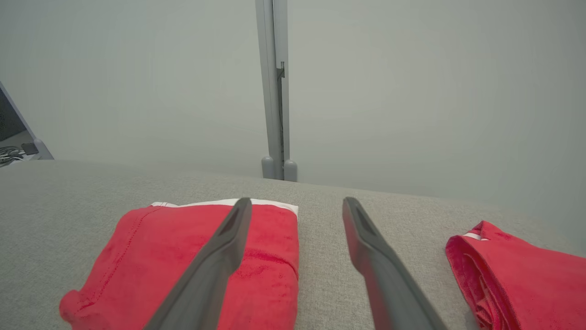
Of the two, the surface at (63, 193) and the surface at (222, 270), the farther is the surface at (63, 193).
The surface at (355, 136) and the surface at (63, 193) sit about 24.0 inches from each other.
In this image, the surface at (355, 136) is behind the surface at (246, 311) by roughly 17.5 inches.
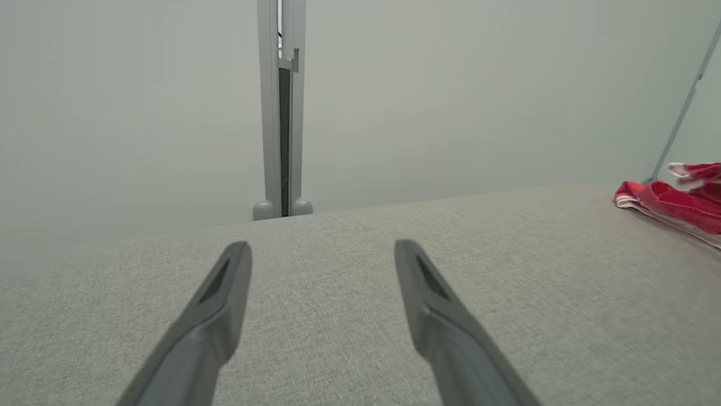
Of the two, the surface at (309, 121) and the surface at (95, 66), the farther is the surface at (309, 121).
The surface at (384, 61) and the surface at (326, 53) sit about 4.2 inches from each other.
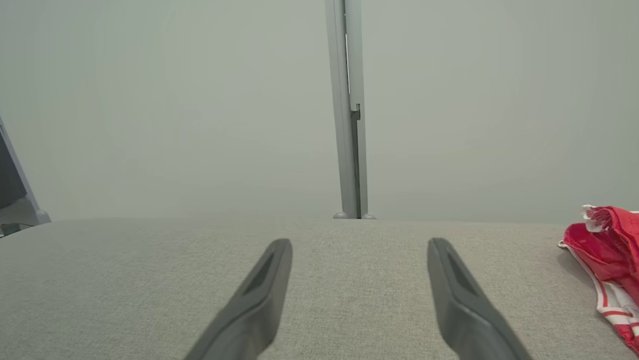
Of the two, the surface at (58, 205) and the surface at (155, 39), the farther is the surface at (58, 205).
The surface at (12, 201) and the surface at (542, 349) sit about 109.9 inches from each other.
